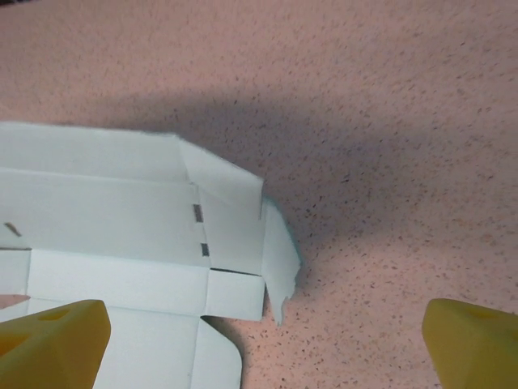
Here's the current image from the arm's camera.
(1) Let me know the depth of the paper box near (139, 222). Roughly is fine.
Solution: 21 cm
(2) Is the paper box right of the gripper or left of it?
Solution: left
